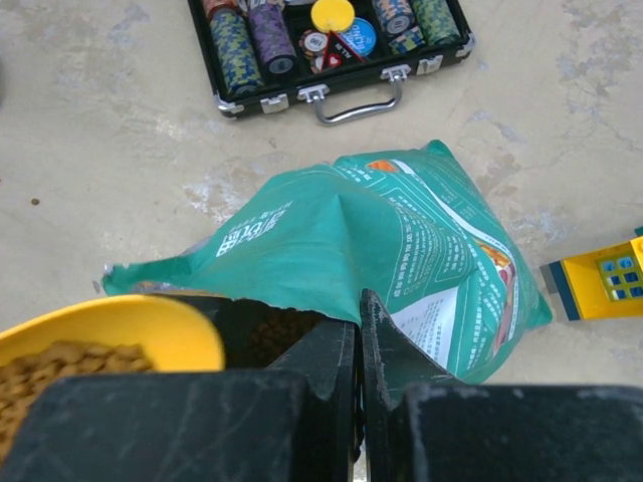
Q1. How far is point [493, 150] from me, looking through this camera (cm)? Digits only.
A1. 49.6

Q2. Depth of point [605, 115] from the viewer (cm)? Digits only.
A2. 50.4

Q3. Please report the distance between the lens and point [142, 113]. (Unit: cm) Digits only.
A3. 51.1

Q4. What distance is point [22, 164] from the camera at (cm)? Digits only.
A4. 49.9

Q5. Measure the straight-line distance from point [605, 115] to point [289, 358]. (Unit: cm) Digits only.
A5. 57.4

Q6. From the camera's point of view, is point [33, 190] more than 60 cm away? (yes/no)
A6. no

